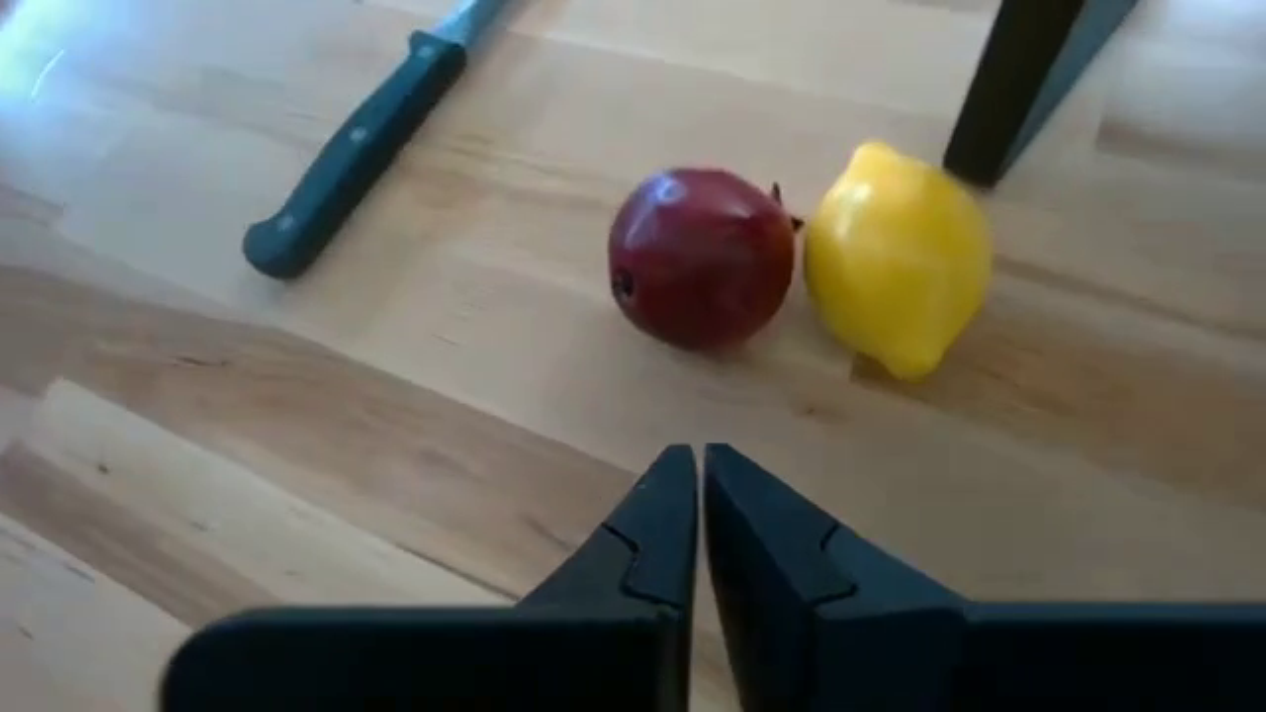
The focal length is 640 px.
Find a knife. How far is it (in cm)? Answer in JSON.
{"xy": [349, 145], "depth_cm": 22.0}
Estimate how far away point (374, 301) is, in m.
0.210
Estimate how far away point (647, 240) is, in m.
0.154
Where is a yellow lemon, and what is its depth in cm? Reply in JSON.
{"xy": [899, 252], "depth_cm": 14.7}
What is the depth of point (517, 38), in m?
0.239
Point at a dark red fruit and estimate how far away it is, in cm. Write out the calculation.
Location: (701, 258)
Endpoints: (607, 243), (793, 274)
Size in the image = sqrt((793 - 607)^2 + (274 - 243)^2) = 189 px
Physical size: about 4.7 cm
Distance = focal length * physical size / size in the image = 640 * 4.7 / 189 = 15.9 cm
